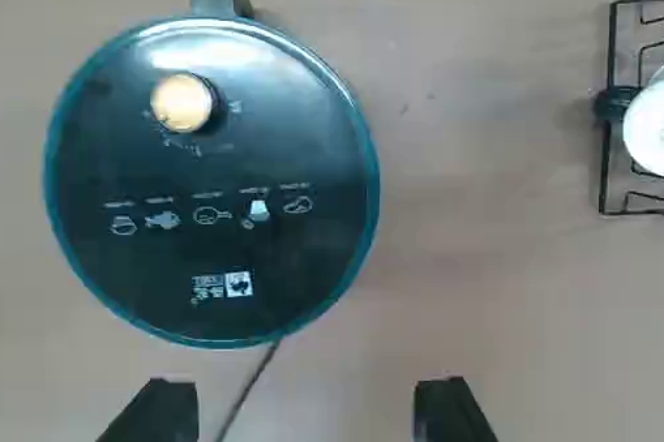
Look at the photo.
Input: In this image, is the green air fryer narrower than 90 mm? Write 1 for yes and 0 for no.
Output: 0
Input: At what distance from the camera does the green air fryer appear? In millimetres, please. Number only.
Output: 307
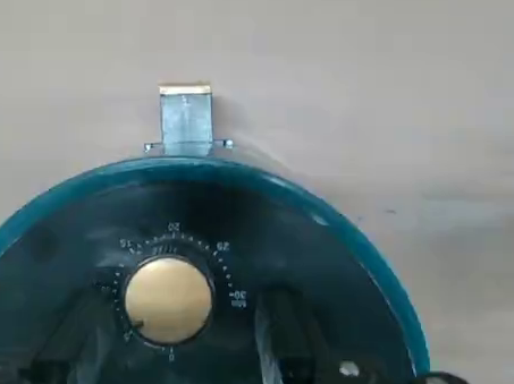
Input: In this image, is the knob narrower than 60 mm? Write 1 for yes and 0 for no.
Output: 1
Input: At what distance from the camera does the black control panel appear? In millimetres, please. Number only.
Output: 173
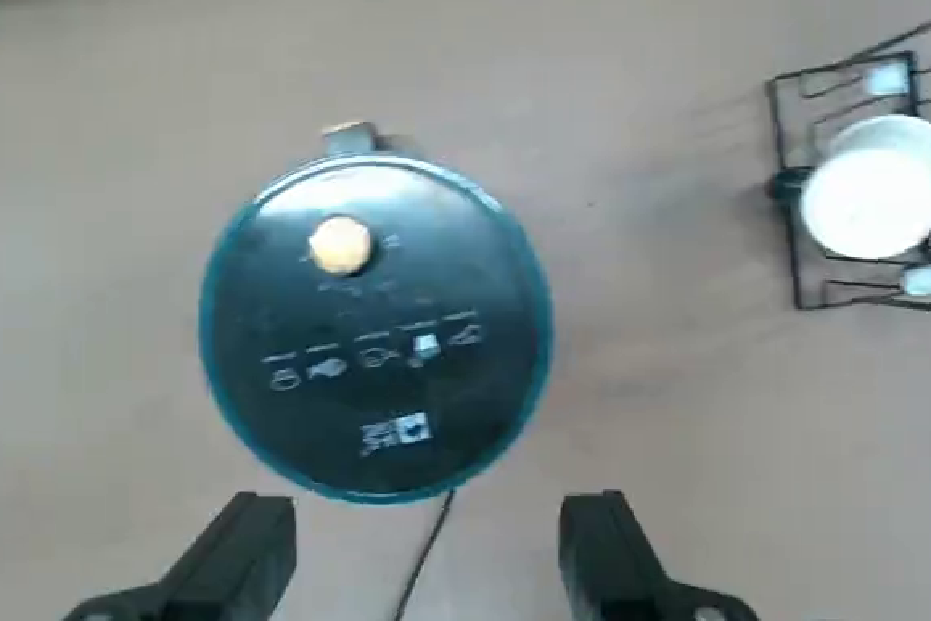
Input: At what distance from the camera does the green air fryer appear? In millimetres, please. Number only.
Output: 362
